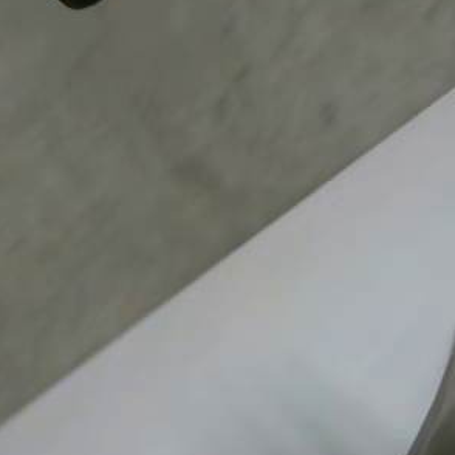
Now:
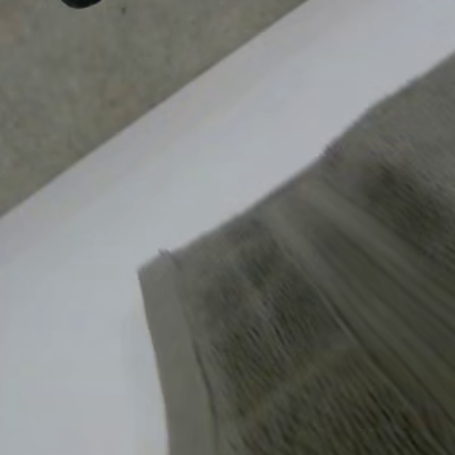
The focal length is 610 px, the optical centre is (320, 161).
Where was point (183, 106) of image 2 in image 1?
[50, 424]
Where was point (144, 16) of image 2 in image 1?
[14, 317]
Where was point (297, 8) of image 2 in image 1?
[180, 293]
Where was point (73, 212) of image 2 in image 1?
out of view
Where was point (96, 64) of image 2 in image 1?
out of view
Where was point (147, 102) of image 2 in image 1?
[12, 406]
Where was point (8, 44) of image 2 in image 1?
out of view
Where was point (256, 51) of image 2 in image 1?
[133, 355]
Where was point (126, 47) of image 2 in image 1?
out of view
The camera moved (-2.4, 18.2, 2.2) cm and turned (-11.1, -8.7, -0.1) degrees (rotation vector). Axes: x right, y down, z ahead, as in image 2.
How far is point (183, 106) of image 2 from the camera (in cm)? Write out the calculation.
Match in image 1: (50, 424)
Lens distortion: small
With the camera's turn undone = (50, 424) rotated by (11.1, 8.7, 0.1) degrees = (167, 283)
Disparity in y = 283 − 106 = 177 px
Pixels from centre = 283 − 161 = 122 px
Depth = (focal length × move down − pixels from centre × move ahead) / disparity = (610 × 18.2 − 122 × 2.2) / 177 = (11102 − 268.4) / 177 = 10833.6 / 177 = 61.2 cm
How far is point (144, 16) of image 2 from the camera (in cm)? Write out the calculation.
Match in image 1: (14, 317)
Lens distortion: small
With the camera's turn undone = (14, 317) rotated by (11.1, 8.7, 0.1) degrees = (129, 189)
Disparity in y = 189 − 16 = 173 px
Pixels from centre = 189 − 161 = 28 px
Depth = (focal length × move down − pixels from centre × move ahead) / disparity = (610 × 18.2 − 28 × 2.2) / 173 = (11102 − 61.6) / 173 = 11040.4 / 173 = 63.8 cm
